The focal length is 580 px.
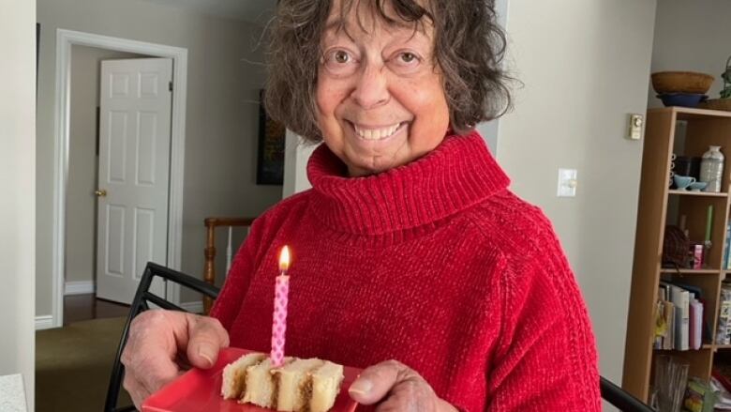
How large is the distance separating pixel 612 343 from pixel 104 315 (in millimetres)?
3623

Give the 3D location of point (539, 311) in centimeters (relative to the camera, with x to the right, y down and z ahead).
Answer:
(18, 11, 60)

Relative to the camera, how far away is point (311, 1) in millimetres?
747

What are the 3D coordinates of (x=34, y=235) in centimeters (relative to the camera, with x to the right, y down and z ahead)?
(-118, 10, 207)

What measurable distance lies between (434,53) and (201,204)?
419 centimetres

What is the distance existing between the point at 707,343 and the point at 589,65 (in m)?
1.59

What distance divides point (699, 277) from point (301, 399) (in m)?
3.12

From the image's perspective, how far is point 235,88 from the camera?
4.77 meters

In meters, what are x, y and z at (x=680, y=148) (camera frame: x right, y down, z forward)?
(1.77, -0.32, 3.27)

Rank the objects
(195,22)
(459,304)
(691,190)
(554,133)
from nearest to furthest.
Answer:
(459,304), (554,133), (691,190), (195,22)

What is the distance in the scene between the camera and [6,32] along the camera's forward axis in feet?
6.29

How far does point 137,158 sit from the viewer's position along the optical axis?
4.56 metres

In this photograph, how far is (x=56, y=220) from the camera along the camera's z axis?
4.04m

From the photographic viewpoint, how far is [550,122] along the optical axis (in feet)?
7.93

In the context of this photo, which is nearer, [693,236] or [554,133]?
[554,133]

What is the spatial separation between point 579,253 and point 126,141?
3.58 metres

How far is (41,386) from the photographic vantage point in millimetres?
3152

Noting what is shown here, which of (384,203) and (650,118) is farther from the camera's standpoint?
(650,118)

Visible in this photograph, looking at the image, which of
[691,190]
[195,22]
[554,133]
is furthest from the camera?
[195,22]

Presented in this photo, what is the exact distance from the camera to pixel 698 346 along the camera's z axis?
9.52ft

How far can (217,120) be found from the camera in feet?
15.4

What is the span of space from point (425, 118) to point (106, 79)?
4667 mm
